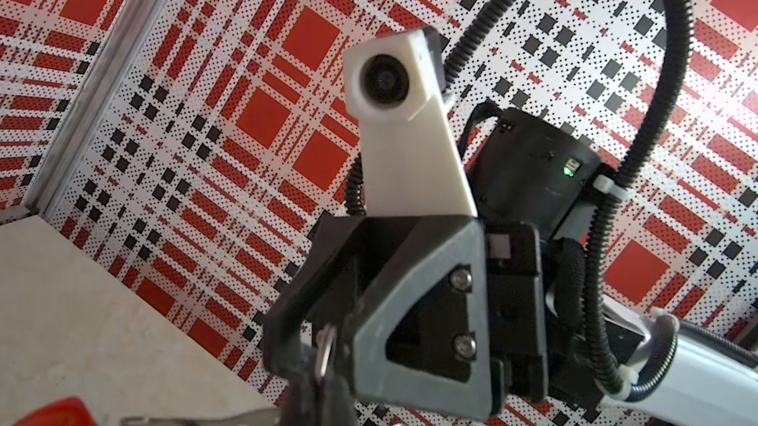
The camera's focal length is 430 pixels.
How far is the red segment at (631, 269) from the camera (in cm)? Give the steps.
True size ≈ 6.8 cm
Opposite edges: (616, 258), (654, 286)
Size in the image = √((654 − 616)² + (286 − 258)²) = 47 px
Distance from the camera = focal length × true size / size in the image = 430 × 6.8 / 47 = 62.2 cm
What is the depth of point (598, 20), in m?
0.608
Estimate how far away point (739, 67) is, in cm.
59.0
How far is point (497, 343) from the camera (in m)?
0.168
